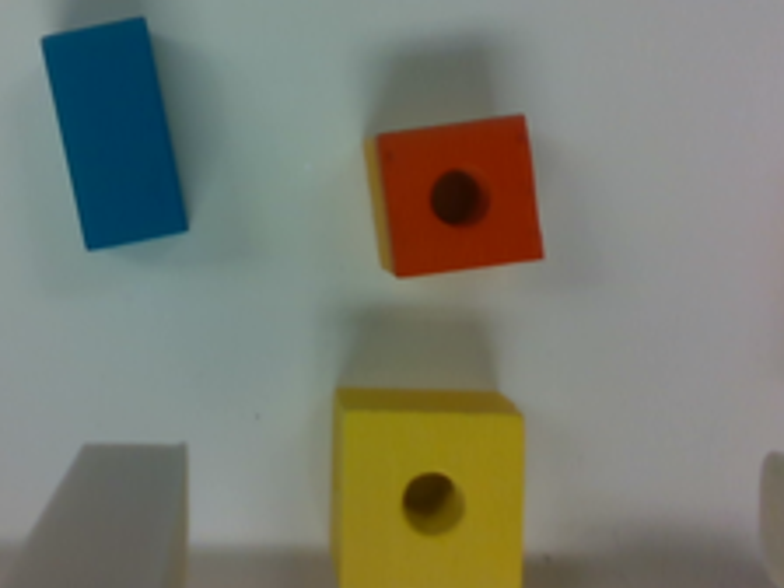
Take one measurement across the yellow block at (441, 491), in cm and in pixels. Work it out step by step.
Real span ≈ 5.1 cm
Opposite edges: (334, 491), (523, 491)
Apparent span = 523 - 334 = 189 px
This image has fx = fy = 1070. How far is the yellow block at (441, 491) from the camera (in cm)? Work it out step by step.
Depth = focal length × real span / apparent span = 1070 × 5.1 / 189 = 28.9 cm
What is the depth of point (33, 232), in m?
0.321
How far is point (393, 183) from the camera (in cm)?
29.1
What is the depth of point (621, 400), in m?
0.323
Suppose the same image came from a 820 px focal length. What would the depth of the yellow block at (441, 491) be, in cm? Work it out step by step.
Depth = focal length × real span / apparent span = 820 × 5.1 / 189 = 22.1 cm
